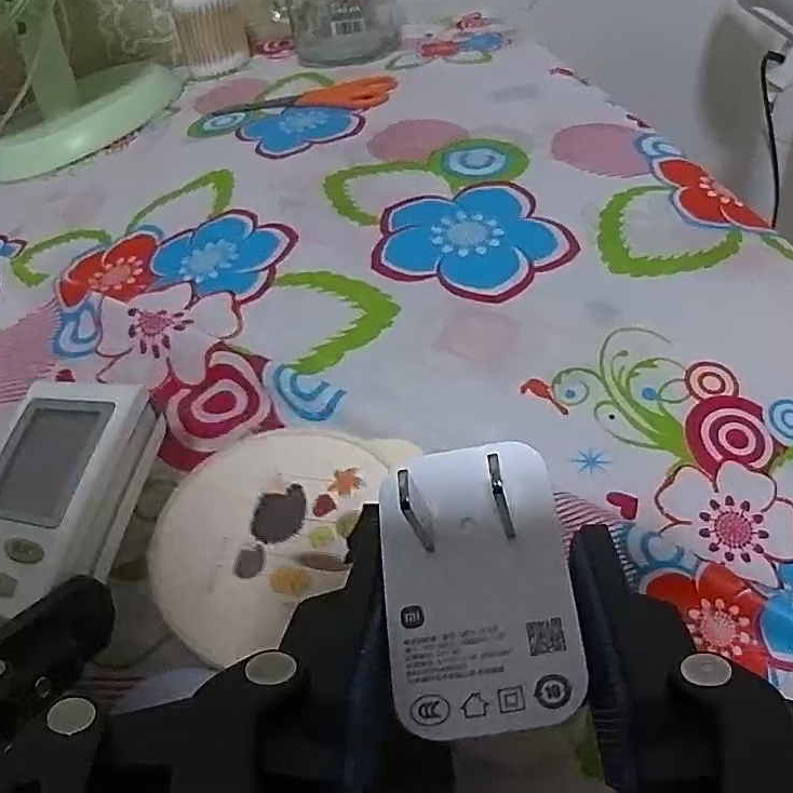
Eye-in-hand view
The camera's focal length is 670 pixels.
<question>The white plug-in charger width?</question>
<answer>about 2.8 centimetres</answer>
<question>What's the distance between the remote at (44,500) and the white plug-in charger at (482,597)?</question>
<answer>about 11.6 centimetres</answer>
